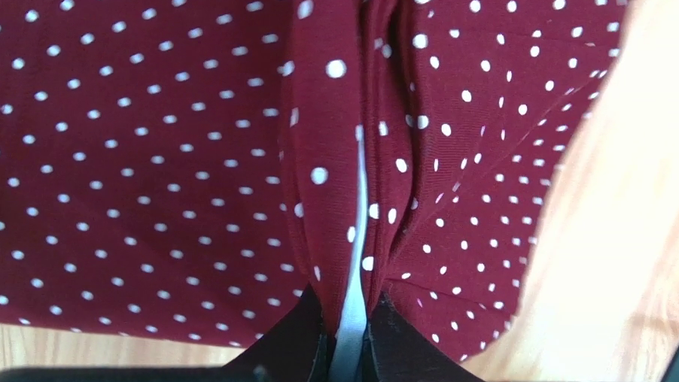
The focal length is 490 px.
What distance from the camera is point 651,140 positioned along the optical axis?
0.256 metres

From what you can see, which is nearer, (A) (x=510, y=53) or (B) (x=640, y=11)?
(A) (x=510, y=53)

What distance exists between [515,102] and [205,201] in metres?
0.133

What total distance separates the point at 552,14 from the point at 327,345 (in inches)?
6.95

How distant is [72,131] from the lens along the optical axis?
0.622 ft

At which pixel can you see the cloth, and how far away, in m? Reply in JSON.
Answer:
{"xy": [143, 134], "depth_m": 0.194}

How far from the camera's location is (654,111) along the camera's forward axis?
0.252m

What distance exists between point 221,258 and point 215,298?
0.060ft

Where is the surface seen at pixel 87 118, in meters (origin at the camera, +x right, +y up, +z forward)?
(-0.096, 0.028, 0.190)

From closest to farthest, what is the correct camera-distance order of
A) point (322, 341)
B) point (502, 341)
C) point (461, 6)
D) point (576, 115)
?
point (322, 341) → point (461, 6) → point (576, 115) → point (502, 341)

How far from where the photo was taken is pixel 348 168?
104 mm

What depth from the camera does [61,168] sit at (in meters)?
0.192

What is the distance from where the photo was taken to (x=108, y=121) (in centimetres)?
19.1

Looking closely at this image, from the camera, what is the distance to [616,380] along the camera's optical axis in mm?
294

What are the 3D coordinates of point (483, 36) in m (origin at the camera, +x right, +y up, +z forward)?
(0.054, 0.057, 0.184)

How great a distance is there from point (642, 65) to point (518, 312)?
0.467ft

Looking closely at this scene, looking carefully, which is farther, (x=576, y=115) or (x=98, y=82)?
(x=576, y=115)

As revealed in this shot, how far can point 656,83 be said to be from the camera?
0.248 meters
